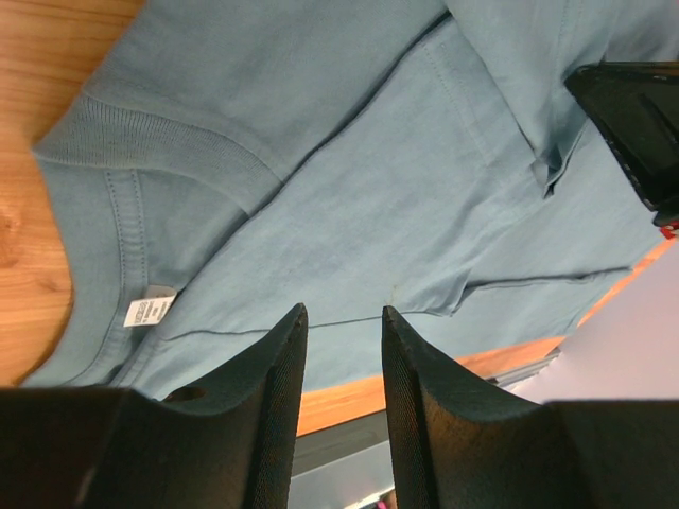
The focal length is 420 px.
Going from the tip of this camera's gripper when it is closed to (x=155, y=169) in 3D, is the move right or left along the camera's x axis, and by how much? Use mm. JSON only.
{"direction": "left", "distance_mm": 69}

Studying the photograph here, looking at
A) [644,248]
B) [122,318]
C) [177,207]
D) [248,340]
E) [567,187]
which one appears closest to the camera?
[177,207]

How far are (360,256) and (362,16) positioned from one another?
133 mm

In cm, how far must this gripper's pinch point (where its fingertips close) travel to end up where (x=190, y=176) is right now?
8.0

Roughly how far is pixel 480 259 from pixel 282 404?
0.274m

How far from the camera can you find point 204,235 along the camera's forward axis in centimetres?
18.5

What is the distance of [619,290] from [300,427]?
0.571m

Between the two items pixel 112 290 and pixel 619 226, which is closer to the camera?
pixel 112 290

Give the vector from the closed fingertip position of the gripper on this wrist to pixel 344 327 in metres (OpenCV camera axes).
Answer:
(-0.001, 0.031, 0.157)

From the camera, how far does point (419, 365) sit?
90mm

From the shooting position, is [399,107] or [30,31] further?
[399,107]

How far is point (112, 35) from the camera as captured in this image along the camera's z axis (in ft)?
0.395

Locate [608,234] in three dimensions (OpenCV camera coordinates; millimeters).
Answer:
(283, -25, 444)

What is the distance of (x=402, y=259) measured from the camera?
27.6 cm

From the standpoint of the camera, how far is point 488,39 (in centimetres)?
16.9

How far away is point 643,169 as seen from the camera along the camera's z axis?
0.202m

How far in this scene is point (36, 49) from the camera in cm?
11.5

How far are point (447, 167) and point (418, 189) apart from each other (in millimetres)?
20

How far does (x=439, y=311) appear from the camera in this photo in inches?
13.40

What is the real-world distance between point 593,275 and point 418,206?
392 mm

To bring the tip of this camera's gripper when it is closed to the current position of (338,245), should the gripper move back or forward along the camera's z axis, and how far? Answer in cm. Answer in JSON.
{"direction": "forward", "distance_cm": 8.3}

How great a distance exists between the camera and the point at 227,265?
0.200 m

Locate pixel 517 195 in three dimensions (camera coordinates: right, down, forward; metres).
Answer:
(0.118, -0.043, 0.286)

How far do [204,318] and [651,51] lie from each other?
11.04 inches

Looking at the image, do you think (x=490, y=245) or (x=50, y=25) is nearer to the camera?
(x=50, y=25)

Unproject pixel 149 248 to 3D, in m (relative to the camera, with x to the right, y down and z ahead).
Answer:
(-0.085, -0.004, 0.176)

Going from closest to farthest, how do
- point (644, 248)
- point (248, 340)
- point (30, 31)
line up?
point (30, 31)
point (248, 340)
point (644, 248)
